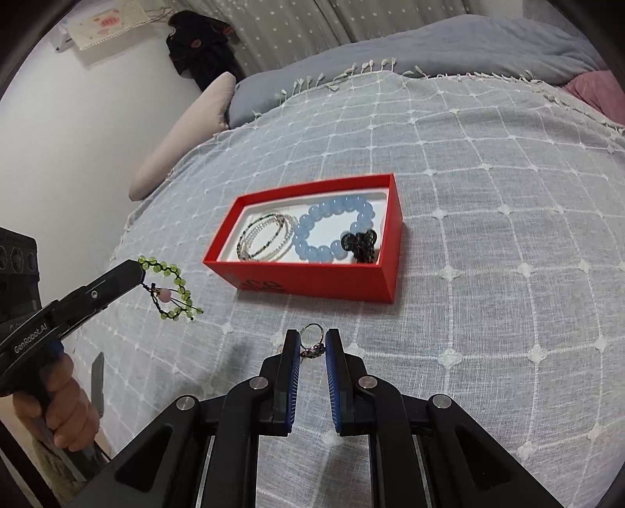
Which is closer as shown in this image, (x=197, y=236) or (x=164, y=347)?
(x=164, y=347)

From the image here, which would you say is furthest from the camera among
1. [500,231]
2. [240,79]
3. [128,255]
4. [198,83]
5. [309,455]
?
[240,79]

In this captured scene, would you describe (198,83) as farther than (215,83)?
Yes

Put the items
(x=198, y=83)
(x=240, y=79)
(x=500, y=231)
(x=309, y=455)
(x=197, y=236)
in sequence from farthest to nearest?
(x=240, y=79) > (x=198, y=83) > (x=197, y=236) > (x=500, y=231) > (x=309, y=455)

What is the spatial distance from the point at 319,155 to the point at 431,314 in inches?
11.63

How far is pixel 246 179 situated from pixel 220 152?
0.289 metres

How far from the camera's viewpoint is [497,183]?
18.9 cm

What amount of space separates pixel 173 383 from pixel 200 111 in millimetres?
930

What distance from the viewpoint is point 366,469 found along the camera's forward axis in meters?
0.124

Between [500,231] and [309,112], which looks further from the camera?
[309,112]

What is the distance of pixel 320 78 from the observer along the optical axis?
0.507 meters

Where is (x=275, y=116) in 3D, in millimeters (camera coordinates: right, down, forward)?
(-108, -451, 573)

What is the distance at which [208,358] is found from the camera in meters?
0.235

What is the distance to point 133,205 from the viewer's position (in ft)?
4.107

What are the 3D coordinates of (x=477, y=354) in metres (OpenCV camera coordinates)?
(0.114, 0.055, 0.133)

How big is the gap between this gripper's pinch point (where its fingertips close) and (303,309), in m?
0.091

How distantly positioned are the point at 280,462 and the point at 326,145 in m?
0.422

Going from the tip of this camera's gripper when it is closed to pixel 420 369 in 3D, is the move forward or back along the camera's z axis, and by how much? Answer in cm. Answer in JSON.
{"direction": "forward", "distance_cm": 1.9}

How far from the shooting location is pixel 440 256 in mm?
185

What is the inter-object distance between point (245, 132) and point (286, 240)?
563mm

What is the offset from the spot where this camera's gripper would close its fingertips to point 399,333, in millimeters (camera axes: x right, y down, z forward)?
(63, 6, 39)

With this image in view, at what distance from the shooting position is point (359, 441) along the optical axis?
0.137m

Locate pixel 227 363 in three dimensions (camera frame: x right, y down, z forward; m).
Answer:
(-0.088, 0.089, 0.222)

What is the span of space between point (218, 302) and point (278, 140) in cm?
37.6

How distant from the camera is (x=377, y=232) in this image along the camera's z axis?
17.6 centimetres

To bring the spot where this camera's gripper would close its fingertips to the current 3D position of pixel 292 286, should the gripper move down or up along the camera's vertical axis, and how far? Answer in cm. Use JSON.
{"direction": "up", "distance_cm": 2.7}

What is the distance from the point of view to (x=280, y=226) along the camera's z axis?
0.231m
